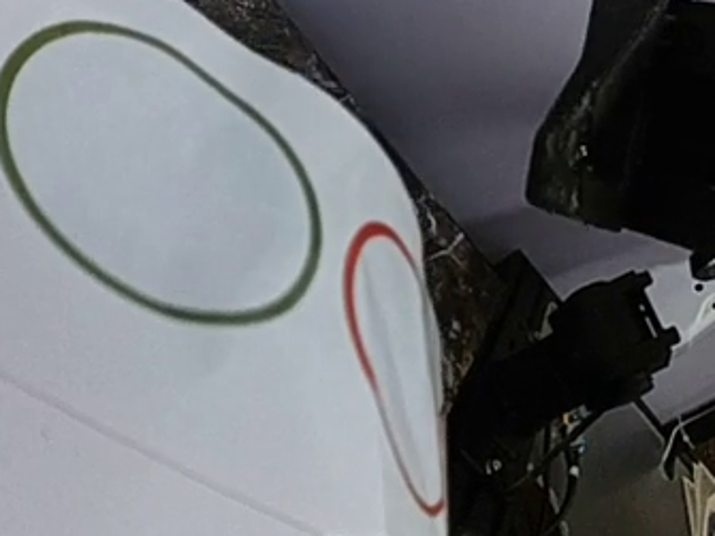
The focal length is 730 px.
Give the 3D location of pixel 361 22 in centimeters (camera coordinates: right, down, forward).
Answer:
(0.2, -24.7, 71.1)

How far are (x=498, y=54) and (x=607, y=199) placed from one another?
0.536 metres

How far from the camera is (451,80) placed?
2.305ft

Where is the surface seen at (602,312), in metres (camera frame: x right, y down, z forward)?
(0.172, 0.034, 0.498)

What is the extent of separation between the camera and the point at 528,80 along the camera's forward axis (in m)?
0.674

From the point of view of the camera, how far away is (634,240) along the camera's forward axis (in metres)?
0.708

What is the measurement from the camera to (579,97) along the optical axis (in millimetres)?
142

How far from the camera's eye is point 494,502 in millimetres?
510

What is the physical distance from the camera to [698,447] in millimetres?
795

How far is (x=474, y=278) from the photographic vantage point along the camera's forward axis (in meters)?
0.660

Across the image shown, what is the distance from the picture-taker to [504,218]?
74.4cm

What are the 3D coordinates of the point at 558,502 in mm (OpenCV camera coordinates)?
(156, 191, 553)

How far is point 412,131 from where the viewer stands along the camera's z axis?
0.740 metres
